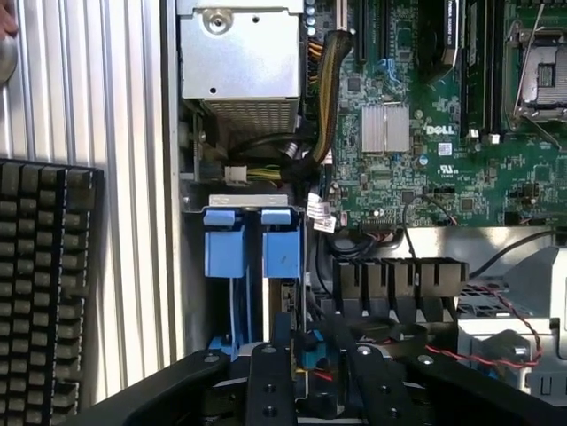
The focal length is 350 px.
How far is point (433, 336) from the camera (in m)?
0.259
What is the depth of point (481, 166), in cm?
33.4
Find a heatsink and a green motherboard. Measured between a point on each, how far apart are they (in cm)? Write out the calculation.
Heatsink: at (384, 123), depth ≈ 32.4 cm
Green motherboard: at (508, 182), depth ≈ 33.5 cm
Offset in the image plane ≈ 13.5 cm
Depth offset = 33.5 - 32.4 = 1.1 cm
Straight-line distance = sqrt(offset in the image plane^2 + depth offset^2) = sqrt(13.5^2 + 1.1^2) = 13.5 cm
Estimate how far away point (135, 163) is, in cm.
35.3
